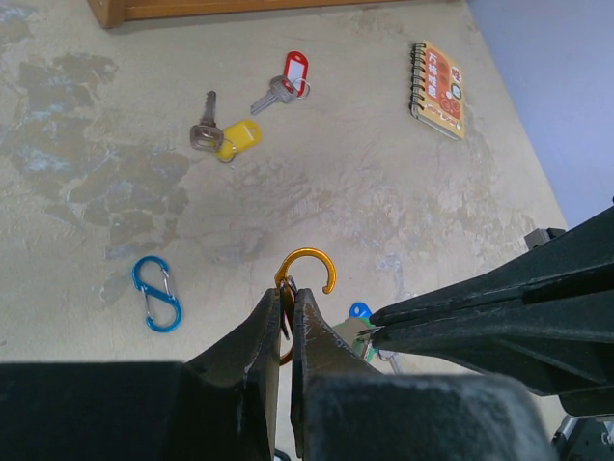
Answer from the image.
The spot at pixel (403,303) vs the spot at pixel (237,213): is the first one nearer the camera? Reply YES or NO. YES.
Q: distance between the spot at pixel (237,213) and the spot at pixel (13,104), in centimetres? Digits only. 16
is the spot at pixel (203,269) more distant from the lens than the spot at pixel (325,237)
Reply YES or NO. NO.
The spot at pixel (19,122) — depth, in centimetres? Digits only. 23
Along the viewing direction, how far away is the spot at pixel (13,104), in centimetres? Digits only. 23
How far does the camera sit from the spot at pixel (220,315), in centimetres? Digits only. 27
distance the spot at pixel (325,237) and the spot at pixel (220,315)
Give it in centimetres. Digits only. 11
